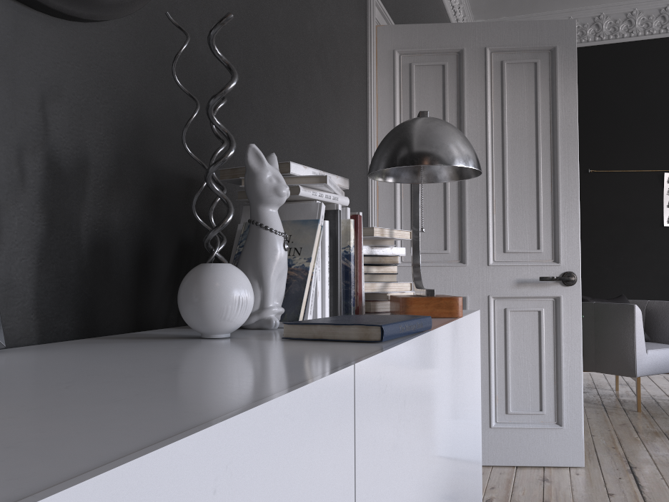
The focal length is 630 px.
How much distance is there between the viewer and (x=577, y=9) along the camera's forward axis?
6.87 metres

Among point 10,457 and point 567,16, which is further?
point 567,16

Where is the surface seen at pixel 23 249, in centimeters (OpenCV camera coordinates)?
(-55, 0, 112)

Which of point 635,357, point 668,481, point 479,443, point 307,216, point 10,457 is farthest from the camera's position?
point 635,357

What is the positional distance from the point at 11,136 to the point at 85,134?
191 mm

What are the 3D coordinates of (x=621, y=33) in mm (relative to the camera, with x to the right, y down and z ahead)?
(3053, -2315, 6763)

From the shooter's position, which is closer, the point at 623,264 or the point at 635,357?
the point at 635,357

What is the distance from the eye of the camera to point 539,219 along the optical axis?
3381 millimetres

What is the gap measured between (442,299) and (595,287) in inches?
223

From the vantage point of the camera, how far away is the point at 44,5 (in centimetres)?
114

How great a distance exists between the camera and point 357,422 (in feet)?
2.54

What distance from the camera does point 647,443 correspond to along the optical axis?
379 cm

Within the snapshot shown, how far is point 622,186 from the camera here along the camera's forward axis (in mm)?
6748

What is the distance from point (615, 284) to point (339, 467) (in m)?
6.72

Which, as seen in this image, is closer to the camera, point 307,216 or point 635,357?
point 307,216

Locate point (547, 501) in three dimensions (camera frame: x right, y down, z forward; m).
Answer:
(0.95, 1.11, 2.80)

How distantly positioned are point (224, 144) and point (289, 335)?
0.42m

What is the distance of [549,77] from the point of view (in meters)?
3.42

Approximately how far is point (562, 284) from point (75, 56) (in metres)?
2.76

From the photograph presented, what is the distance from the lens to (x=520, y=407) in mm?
3351

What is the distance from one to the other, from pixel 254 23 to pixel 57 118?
100 cm

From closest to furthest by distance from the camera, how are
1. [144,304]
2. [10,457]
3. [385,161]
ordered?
1. [10,457]
2. [144,304]
3. [385,161]

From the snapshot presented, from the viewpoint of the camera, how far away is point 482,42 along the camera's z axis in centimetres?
343
